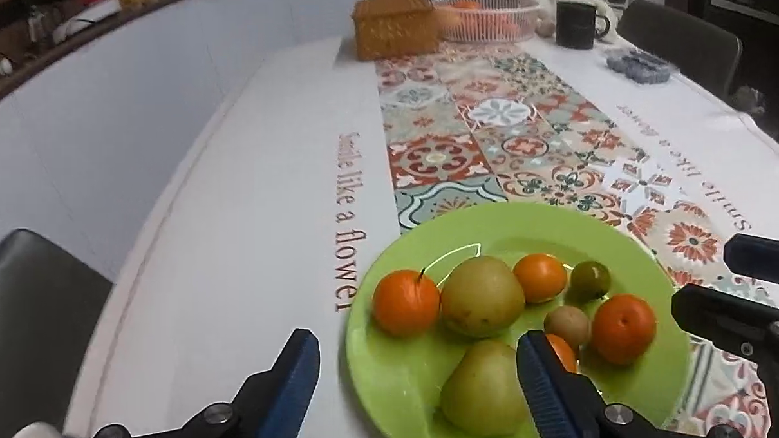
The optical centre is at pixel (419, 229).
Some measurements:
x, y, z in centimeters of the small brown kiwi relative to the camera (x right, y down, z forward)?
[8.7, 5.2, 21.6]
